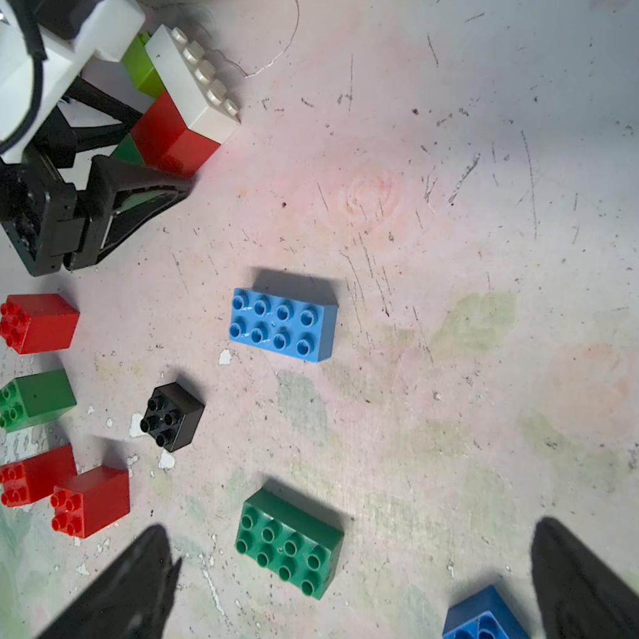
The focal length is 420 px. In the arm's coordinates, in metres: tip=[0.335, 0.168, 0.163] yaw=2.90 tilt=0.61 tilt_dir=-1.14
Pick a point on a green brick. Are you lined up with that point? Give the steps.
Green brick: at (283, 539)
Spot straight below the gripper: (454, 395)
Offset right in the picture: about -0.100 m
Offset up in the picture: about -0.088 m
Picture right, in the arm's axes = (cos(yaw), sin(yaw)) = (cos(2.90), sin(2.90)) = (-0.971, 0.239)
Picture up, in the arm's axes = (-sin(yaw), cos(yaw)) = (-0.239, -0.971)
Move = offset right * picture right + offset up * picture up = -0.100 * (-0.971, 0.239) + (-0.088) * (-0.239, -0.971) = (0.118, 0.062) m
Target = tip + move = (0.335, 0.168) + (0.118, 0.062) = (0.453, 0.230) m
Distance to move = sqrt(0.118^2 + 0.062^2) = 0.133 m
Lined up (within 0.02 m)? 0.133 >= 0.02, so no
